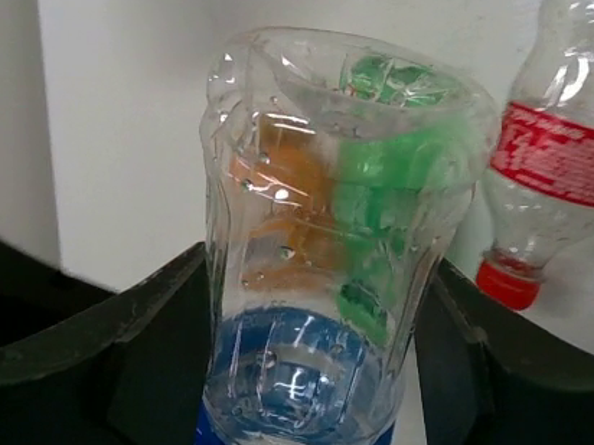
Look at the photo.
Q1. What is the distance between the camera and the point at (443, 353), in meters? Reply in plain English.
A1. Relative to the camera, the point at (443, 353) sits at a depth of 0.10 m.

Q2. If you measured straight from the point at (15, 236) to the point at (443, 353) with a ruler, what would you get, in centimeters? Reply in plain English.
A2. The distance separating the point at (15, 236) and the point at (443, 353) is roughly 73 cm.

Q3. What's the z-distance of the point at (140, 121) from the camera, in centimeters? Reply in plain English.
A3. Looking through the camera, the point at (140, 121) is about 59 cm away.

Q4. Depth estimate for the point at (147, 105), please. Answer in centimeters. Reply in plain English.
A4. The z-distance from the camera to the point at (147, 105) is 58 cm.

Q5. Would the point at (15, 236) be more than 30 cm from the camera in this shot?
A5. yes

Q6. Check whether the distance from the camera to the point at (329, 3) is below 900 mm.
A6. yes

